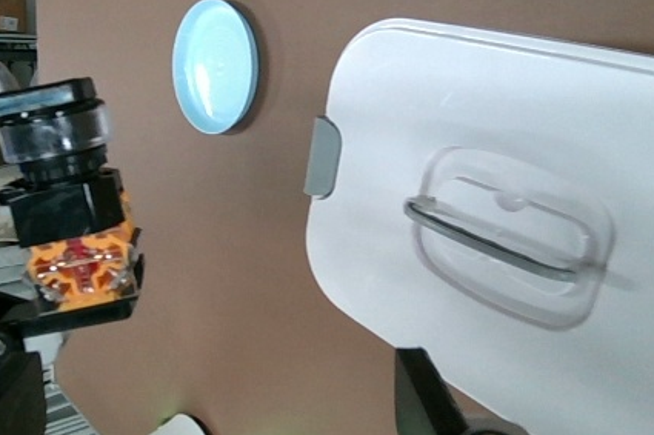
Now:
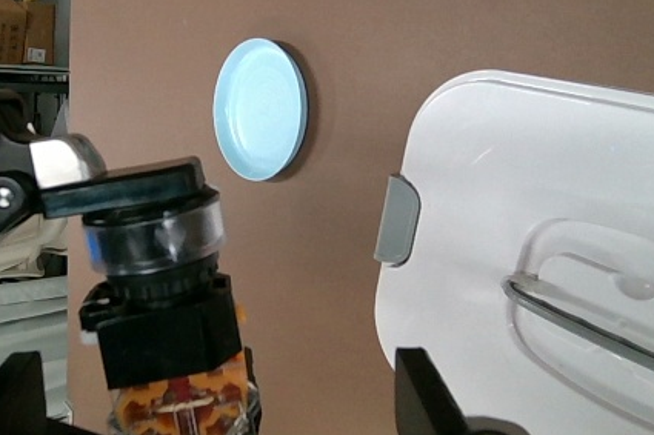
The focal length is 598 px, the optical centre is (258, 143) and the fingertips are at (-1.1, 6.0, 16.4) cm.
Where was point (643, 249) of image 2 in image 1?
[517, 169]
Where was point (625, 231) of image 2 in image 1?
[503, 154]
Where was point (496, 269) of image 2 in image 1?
[403, 195]
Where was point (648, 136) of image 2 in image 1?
[522, 71]
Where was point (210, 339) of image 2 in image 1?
[96, 209]
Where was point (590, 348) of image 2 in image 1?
[475, 256]
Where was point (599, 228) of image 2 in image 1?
[484, 153]
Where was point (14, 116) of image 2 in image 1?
out of view
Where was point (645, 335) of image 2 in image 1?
[514, 241]
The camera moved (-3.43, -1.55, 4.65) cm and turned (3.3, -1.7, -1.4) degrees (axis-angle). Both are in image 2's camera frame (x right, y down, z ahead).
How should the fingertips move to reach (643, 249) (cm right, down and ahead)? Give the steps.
Match in image 1: (517, 169)
Lens distortion: small
With the camera's turn undone = (517, 169) rotated by (-3.3, 1.7, 1.4) degrees = (538, 211)
Shift in x = 538 − 643 = -105 px
Pixels from centre = 538 − 258 = 280 px
Depth = (focal length × move right − pixels from centre × move ahead) / shift = (598 × (-3.43) − 280 × 4.65) / (-105) = (-2051.14 − 1302) / (-105) = -3353.14 / (-105) = 31.9 cm
Right of the camera ≈ 20.8 cm
Down from the camera ≈ 5.7 cm
From the fingertips = (right, down, depth) − fingertips = (20.8, 5.7, 31.9) − (-1.1, 6.0, 16.4) = (21.9, -0.3, 15.5) cm
If I closed now, would that point be between the fingertips? no
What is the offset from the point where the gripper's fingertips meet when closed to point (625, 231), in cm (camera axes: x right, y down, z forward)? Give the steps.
Match in image 1: (503, 154)
Lens distortion: small
With the camera's turn undone = (503, 154) rotated by (-3.3, 1.7, 1.4) degrees = (524, 195)
Shift in x = 524 − 625 = -101 px
Pixels from centre = 524 − 258 = 266 px
Depth = (focal length × move right − pixels from centre × move ahead) / shift = (598 × (-3.43) − 266 × 4.65) / (-101) = (-2051.14 − 1236.9) / (-101) = -3288.04 / (-101) = 32.6 cm
Right of the camera ≈ 20.2 cm
Down from the camera ≈ 4.8 cm
From the fingertips = (right, down, depth) − fingertips = (20.2, 4.8, 32.6) − (-1.1, 6.0, 16.4) = (21.3, -1.2, 16.2) cm
If I closed now, would that point be between the fingertips? no
